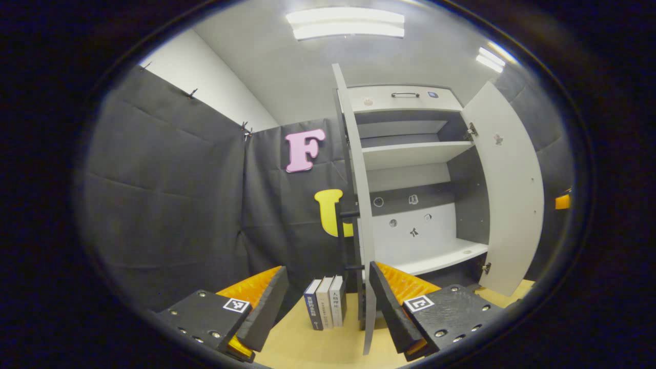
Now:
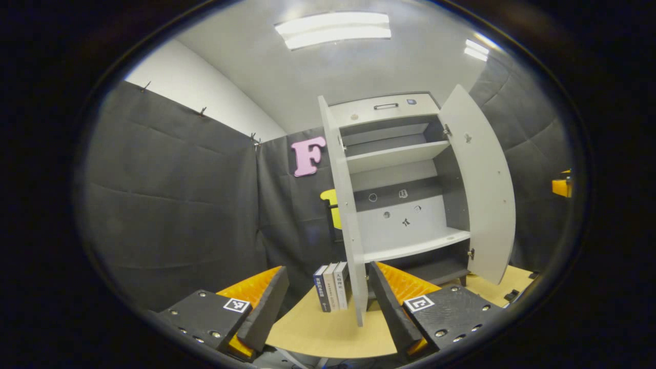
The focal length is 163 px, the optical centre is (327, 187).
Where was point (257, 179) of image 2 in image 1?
[244, 172]
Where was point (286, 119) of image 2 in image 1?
[280, 112]
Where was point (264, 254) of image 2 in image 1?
[245, 260]
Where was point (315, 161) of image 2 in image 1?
[311, 156]
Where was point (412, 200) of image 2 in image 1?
[422, 207]
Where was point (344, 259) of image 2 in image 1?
[341, 272]
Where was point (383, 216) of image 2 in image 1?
[388, 224]
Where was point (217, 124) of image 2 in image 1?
[206, 108]
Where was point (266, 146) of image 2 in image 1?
[258, 136]
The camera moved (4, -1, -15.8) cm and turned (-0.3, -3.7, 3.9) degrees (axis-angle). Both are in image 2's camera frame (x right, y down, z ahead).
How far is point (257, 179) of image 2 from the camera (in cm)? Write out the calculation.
Match in image 1: (244, 172)
Lens distortion: too large to triangulate
Estimated depth: about 126.8 cm
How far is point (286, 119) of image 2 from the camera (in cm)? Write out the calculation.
Match in image 1: (280, 112)
Lens distortion: too large to triangulate
Estimated depth: about 272.4 cm
